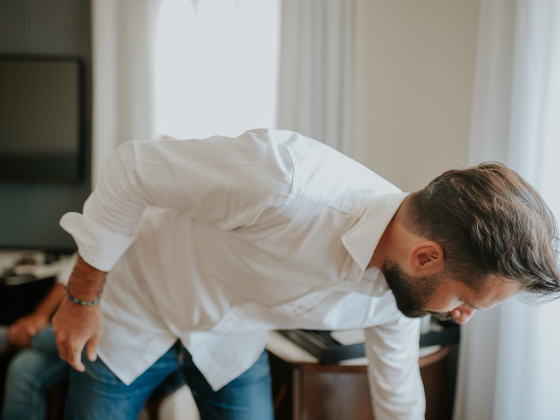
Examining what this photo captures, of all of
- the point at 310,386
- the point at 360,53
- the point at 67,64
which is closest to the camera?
the point at 310,386

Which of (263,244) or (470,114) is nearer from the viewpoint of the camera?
(263,244)

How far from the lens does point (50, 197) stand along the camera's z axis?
8.60 feet

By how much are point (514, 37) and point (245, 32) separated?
122 centimetres

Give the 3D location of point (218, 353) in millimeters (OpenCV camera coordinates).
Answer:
(-161, 375, 1220)

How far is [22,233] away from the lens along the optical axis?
2641 millimetres

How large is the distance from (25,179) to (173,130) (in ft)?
2.89

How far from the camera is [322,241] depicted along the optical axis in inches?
38.1

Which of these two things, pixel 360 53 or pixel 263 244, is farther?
pixel 360 53

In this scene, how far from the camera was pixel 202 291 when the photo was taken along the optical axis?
1.14 meters

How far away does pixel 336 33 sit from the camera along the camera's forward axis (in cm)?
208

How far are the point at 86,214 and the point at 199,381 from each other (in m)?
0.56

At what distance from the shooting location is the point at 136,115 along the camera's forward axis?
2.36 meters

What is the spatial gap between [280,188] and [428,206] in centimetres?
29

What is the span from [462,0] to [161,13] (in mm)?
1416

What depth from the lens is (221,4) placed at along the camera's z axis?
7.29 feet

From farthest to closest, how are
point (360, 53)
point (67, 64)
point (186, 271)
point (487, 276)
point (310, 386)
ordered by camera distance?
point (67, 64)
point (360, 53)
point (310, 386)
point (186, 271)
point (487, 276)

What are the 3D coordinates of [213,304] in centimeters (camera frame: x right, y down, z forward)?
(-16, 23, 115)

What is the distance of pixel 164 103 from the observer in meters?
2.34

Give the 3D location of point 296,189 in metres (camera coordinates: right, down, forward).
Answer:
(0.03, -0.04, 0.89)

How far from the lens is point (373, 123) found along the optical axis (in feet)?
6.60

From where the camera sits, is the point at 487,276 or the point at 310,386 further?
the point at 310,386

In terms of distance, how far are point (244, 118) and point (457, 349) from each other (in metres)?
1.35
